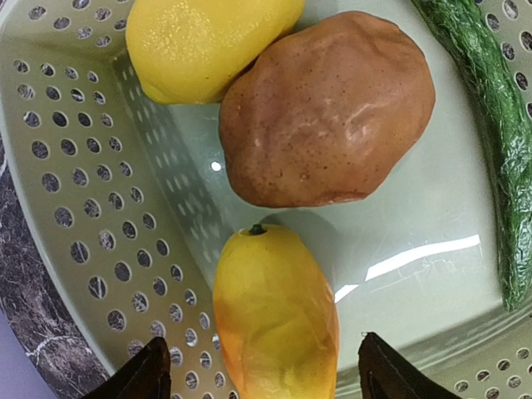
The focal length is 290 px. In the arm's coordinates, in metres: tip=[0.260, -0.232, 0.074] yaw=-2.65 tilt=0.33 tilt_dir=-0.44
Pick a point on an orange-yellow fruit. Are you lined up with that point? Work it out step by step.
Orange-yellow fruit: at (274, 316)
Where the gripper would land: (265, 351)
Error right in the image ≈ 0.003 m
Error up in the image ≈ 0.014 m
Image right, in the arm's axes = (cos(yaw), sin(yaw)) = (cos(-2.65), sin(-2.65)) = (-0.882, -0.472)
Image up, in the arm's axes = (-sin(yaw), cos(yaw)) = (0.472, -0.882)
Move = error right × image right + error up × image up = 0.003 × (-0.882, -0.472) + 0.014 × (0.472, -0.882) = (0.004, -0.014) m
New position = tip + move = (0.260, -0.232) + (0.004, -0.014) = (0.264, -0.246) m
Distance to move = √(0.004² + (-0.014)²) = 0.015 m
Lined up (within 0.02 m)? 0.015 < 0.02, so yes
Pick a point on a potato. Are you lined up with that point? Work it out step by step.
Potato: at (328, 108)
Where the gripper would land: (265, 351)
Error right in the image ≈ 0.020 m
Error up in the image ≈ 0.081 m
Image right, in the arm's axes = (cos(yaw), sin(yaw)) = (cos(-2.65), sin(-2.65)) = (-0.882, -0.472)
Image up, in the arm's axes = (-sin(yaw), cos(yaw)) = (0.472, -0.882)
Move = error right × image right + error up × image up = 0.020 × (-0.882, -0.472) + 0.081 × (0.472, -0.882) = (0.021, -0.081) m
New position = tip + move = (0.260, -0.232) + (0.021, -0.081) = (0.281, -0.313) m
Distance to move = √(0.021² + (-0.081)²) = 0.084 m
Lined up (within 0.02 m)? 0.084 ≥ 0.02, so no
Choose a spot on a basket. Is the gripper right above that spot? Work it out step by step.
Basket: at (75, 165)
Where the gripper would land: (265, 351)
Error right in the image ≈ -0.084 m
Error up in the image ≈ 0.069 m
Image right, in the arm's axes = (cos(yaw), sin(yaw)) = (cos(-2.65), sin(-2.65)) = (-0.882, -0.472)
Image up, in the arm's axes = (-sin(yaw), cos(yaw)) = (0.472, -0.882)
Move = error right × image right + error up × image up = -0.084 × (-0.882, -0.472) + 0.069 × (0.472, -0.882) = (0.107, -0.021) m
New position = tip + move = (0.260, -0.232) + (0.107, -0.021) = (0.367, -0.253) m
Distance to move = √(0.107² + (-0.021)²) = 0.109 m
Lined up (within 0.02 m)? 0.109 ≥ 0.02, so no
